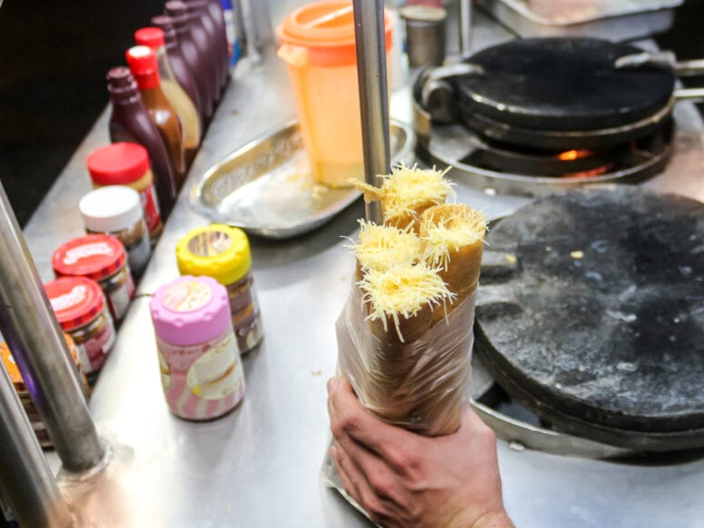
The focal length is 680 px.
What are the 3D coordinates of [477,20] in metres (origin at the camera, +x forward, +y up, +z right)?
(2.21, 0.80, 0.41)

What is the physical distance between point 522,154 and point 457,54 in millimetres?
622

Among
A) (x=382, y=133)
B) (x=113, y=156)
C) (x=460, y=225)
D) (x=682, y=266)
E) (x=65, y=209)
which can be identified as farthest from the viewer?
(x=65, y=209)

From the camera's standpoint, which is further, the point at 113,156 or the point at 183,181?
the point at 183,181

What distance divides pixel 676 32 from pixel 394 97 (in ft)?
10.2

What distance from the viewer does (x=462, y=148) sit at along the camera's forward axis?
1501 millimetres

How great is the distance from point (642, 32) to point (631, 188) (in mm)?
939

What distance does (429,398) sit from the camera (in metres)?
0.69

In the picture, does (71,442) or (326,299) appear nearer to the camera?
(71,442)

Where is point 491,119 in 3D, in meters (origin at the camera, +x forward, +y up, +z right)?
(1.43, 0.31, 0.30)

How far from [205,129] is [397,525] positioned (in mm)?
1221

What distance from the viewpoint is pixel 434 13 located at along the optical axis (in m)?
1.79

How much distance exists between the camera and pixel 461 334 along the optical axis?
0.65 meters

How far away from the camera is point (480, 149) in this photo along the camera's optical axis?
1.49 m

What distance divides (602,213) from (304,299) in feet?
1.79

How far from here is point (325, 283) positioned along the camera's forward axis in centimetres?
121

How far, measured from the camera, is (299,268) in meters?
1.25

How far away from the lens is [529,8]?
213 cm

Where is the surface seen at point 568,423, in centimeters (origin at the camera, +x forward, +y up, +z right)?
(86, -21, 28)

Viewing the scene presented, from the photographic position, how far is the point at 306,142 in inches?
55.5

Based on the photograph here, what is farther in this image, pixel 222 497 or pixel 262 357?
pixel 262 357

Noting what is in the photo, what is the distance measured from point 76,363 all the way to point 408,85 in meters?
1.19

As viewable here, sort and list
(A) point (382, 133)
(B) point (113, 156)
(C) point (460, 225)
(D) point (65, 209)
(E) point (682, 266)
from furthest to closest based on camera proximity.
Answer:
1. (D) point (65, 209)
2. (B) point (113, 156)
3. (E) point (682, 266)
4. (A) point (382, 133)
5. (C) point (460, 225)
